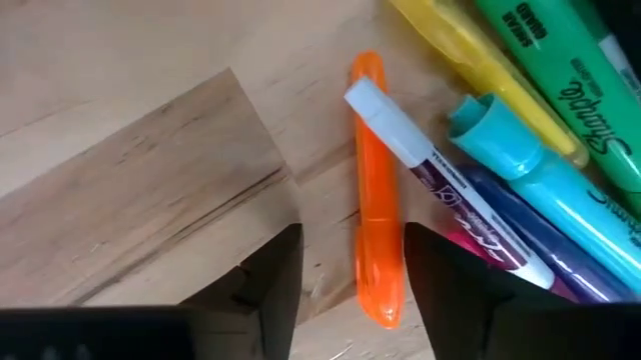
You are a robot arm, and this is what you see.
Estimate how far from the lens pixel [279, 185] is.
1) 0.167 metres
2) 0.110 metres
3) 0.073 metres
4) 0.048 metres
2
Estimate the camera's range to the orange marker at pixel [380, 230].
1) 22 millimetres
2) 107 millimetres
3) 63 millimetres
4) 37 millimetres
2
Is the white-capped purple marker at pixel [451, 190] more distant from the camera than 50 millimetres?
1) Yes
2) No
1
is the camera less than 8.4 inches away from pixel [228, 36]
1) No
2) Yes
2
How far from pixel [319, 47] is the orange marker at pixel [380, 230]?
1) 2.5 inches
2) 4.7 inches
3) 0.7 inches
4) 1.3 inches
1
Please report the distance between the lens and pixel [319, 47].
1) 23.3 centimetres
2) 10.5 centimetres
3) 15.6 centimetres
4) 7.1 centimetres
2
